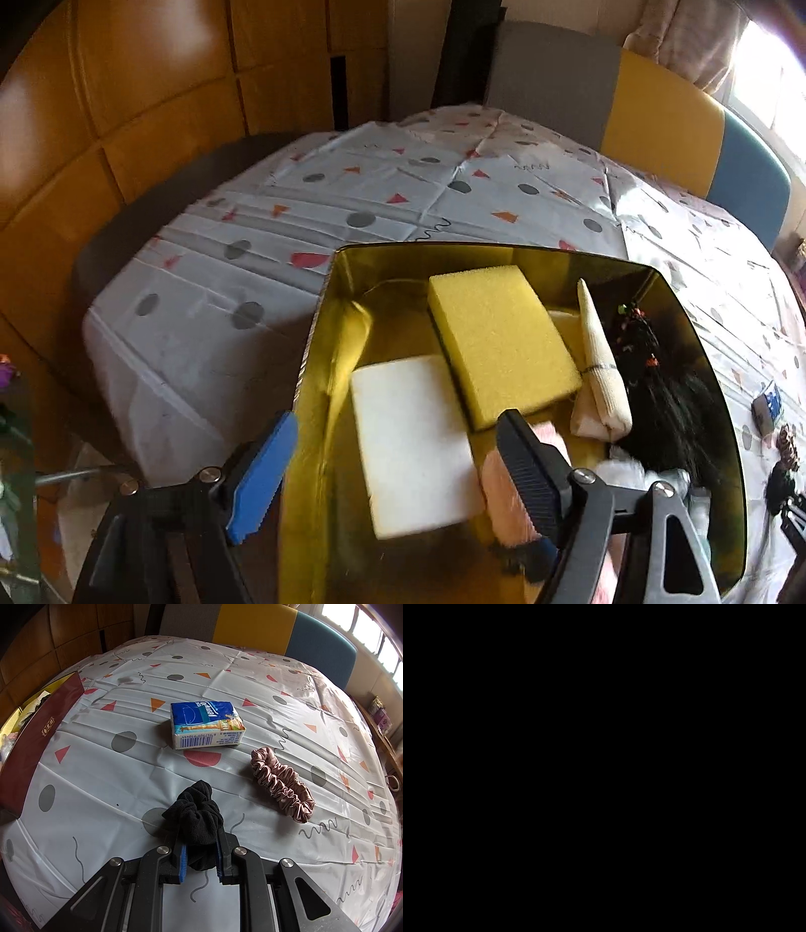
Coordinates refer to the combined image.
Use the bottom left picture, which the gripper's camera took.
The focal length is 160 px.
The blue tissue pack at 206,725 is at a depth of 0.141 m.
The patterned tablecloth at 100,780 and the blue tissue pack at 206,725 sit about 0.115 m from each other.
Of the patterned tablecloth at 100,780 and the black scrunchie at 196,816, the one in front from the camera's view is the black scrunchie.
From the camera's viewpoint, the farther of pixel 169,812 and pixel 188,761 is pixel 188,761.
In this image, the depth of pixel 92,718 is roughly 0.165 m.
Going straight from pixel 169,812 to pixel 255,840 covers 0.075 m.
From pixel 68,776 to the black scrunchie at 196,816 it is 0.145 m.
